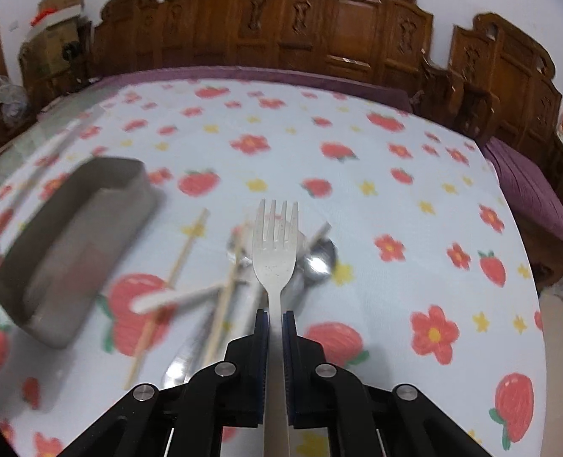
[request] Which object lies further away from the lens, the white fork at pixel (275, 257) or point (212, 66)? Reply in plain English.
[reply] Comparing how far the white fork at pixel (275, 257) and point (212, 66) are from the camera, the farther is point (212, 66).
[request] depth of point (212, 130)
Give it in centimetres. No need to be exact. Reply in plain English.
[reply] From the viewpoint of this photo, point (212, 130) is 40 centimetres away.
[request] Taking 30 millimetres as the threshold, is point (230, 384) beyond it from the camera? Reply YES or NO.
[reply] YES
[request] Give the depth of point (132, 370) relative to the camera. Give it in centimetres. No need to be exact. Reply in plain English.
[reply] The depth of point (132, 370) is 16 centimetres.
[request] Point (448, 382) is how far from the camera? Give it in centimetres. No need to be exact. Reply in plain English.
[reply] The estimated depth of point (448, 382) from the camera is 16 centimetres.
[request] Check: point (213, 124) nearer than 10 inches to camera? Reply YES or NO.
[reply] NO
